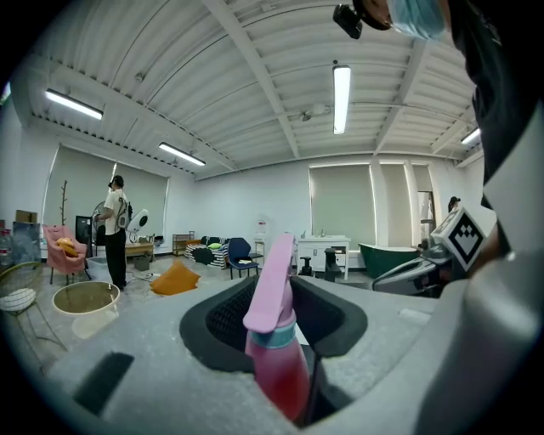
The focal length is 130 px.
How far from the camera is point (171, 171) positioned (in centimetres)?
350.6

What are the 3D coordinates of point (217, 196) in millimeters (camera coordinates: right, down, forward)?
(-1858, -651, 4091)

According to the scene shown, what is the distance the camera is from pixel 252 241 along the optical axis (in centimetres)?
347.5

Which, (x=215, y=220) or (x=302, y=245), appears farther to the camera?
(x=215, y=220)

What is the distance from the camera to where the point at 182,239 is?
3871 mm

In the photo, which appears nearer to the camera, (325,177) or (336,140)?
(336,140)

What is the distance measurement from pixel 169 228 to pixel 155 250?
0.85 m

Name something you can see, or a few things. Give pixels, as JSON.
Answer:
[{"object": "bottle", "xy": [277, 348]}]

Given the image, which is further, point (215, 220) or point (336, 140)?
point (215, 220)

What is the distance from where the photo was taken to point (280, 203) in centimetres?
335.0

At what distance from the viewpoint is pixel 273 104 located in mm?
1507

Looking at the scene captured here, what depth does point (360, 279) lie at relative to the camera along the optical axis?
79.92 inches

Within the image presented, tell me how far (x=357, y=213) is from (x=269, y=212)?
86.91 inches

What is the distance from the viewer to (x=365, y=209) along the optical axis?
2.71 metres

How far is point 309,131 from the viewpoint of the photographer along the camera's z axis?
7.680ft

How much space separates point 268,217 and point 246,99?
2638mm

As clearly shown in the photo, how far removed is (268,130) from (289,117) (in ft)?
1.76

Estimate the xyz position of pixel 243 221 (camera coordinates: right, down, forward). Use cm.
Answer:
(-83.8, 15.4, 364.9)
